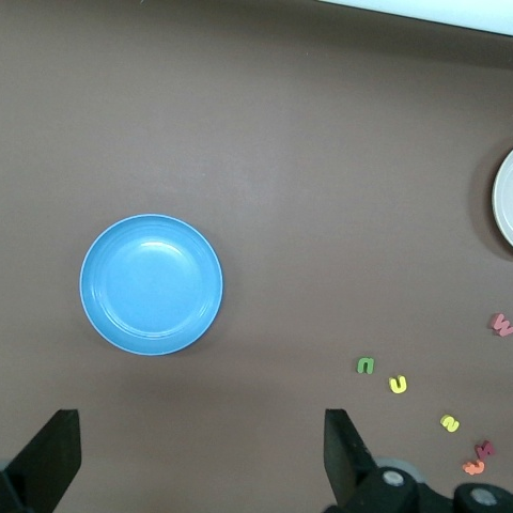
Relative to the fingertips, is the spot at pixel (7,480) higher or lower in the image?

lower

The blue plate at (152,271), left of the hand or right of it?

left

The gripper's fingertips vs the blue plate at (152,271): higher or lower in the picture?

lower

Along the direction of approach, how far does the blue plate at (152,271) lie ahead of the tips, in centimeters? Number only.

43.4

